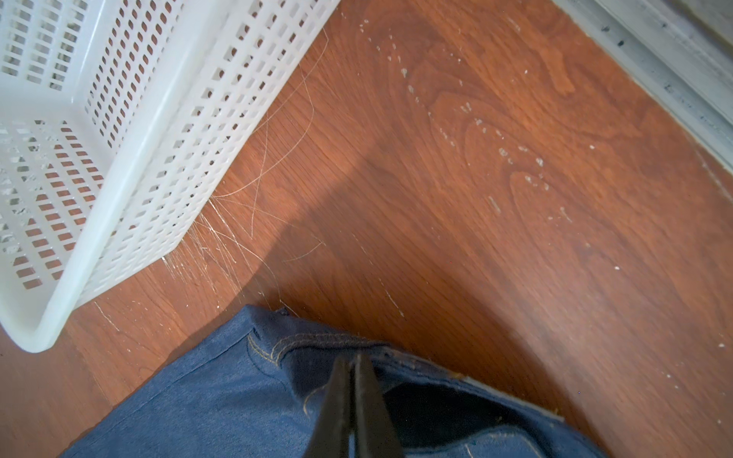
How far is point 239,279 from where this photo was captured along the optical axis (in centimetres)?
23.1

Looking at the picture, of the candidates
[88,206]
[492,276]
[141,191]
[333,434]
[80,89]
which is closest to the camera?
[333,434]

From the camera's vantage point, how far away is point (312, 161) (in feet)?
0.62

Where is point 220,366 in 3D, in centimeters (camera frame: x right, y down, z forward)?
(-13.2, 13.0, 25.0)

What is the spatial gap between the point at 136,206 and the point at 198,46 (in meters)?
0.10

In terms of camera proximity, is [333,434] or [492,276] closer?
[333,434]

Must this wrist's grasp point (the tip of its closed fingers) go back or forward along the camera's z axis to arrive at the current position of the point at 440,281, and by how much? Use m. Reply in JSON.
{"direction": "forward", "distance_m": 0.077}

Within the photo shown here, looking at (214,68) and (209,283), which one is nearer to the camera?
(214,68)

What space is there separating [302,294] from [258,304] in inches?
1.86

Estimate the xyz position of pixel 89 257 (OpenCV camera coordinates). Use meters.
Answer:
(-0.133, 0.016, 0.128)

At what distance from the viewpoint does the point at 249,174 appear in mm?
210

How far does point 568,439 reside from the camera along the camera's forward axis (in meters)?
0.15

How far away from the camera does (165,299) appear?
0.27m

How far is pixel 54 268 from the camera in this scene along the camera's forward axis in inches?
7.65

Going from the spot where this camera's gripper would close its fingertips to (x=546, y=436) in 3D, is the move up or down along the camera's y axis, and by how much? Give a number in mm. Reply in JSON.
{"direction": "down", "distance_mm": 69}

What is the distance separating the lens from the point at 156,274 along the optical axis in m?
0.27

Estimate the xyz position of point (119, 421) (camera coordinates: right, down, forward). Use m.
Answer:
(-0.304, 0.239, 0.330)

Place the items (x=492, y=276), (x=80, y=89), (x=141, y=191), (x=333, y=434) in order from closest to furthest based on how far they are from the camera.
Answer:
(x=333, y=434) → (x=141, y=191) → (x=492, y=276) → (x=80, y=89)

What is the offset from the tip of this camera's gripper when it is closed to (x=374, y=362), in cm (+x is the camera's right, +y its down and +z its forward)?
(1.4, 4.2, 8.8)

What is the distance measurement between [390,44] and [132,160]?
0.493 ft

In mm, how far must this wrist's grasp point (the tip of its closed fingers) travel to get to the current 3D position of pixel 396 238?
97

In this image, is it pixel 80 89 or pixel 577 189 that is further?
pixel 80 89

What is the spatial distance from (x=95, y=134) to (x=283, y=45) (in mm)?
256

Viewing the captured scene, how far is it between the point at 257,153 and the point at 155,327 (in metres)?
0.23

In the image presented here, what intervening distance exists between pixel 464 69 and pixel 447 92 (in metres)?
0.01

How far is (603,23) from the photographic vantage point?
0.418 ft

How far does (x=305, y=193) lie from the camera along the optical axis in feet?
0.64
